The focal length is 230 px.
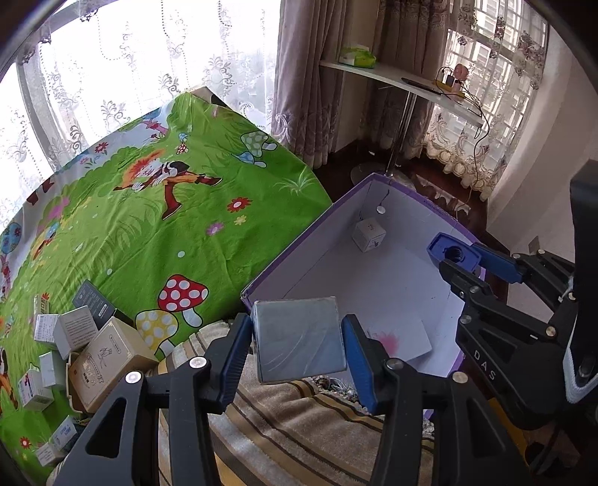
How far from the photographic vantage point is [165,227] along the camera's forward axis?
0.960ft

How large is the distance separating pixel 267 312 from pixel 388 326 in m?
0.248

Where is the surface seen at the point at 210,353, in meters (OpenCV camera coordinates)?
(-0.033, 0.038, 0.082)

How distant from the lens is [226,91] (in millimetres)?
688

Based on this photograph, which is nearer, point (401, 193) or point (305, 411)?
point (305, 411)

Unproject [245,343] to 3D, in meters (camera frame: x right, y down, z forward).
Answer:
(-0.023, 0.040, 0.100)

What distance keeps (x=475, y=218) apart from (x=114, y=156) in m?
1.932

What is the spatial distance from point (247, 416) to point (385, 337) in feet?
0.760

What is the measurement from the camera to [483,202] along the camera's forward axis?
1.194 metres

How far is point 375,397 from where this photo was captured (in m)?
0.064

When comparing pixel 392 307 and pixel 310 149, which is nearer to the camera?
pixel 392 307

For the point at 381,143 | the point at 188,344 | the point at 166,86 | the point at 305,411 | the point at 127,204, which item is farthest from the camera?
the point at 381,143

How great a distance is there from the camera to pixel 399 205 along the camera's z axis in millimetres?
372

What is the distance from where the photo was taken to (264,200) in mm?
323

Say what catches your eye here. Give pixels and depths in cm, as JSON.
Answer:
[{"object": "green cartoon cloth", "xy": [150, 239], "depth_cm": 28.1}, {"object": "grey flat box", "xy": [299, 338], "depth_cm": 10.5}, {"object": "striped cushion", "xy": [299, 423], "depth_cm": 11.4}]

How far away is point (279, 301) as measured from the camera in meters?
0.111

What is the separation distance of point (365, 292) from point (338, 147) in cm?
125.1

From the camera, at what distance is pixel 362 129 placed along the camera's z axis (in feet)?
4.642
